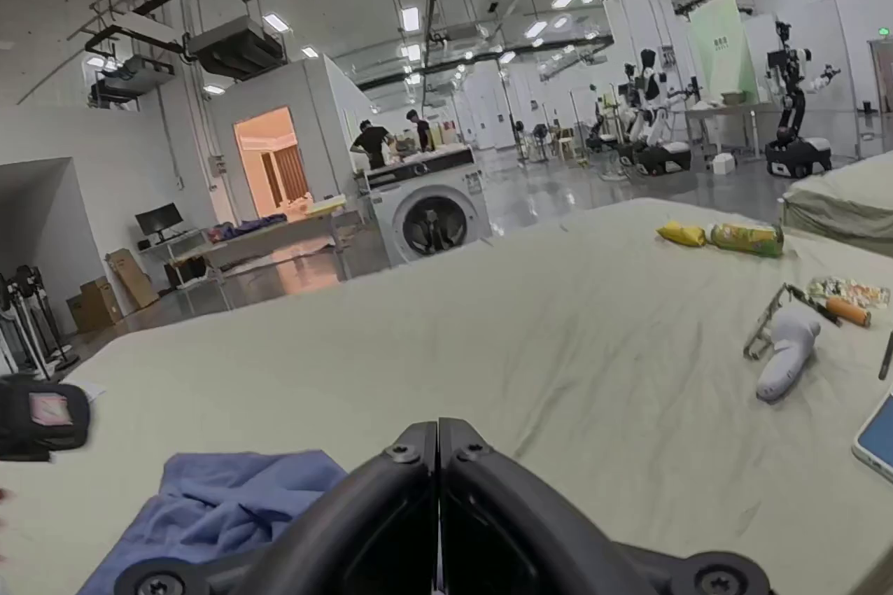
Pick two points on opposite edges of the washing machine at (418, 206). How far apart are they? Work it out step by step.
True size: about 59.4 cm
Edges: (377, 220), (481, 186)
Apparent size = sqrt((481 - 377)^2 + (220 - 186)^2) = 109 px
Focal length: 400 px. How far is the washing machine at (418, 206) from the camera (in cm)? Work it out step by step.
Depth = focal length * true size / apparent size = 400 * 59.4 / 109 = 218.0 cm
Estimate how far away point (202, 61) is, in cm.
490.5
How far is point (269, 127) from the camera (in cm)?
665.3
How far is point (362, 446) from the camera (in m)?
0.447
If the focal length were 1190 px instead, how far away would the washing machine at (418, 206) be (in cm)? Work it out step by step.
Depth = focal length * true size / apparent size = 1190 * 59.4 / 109 = 648.5 cm
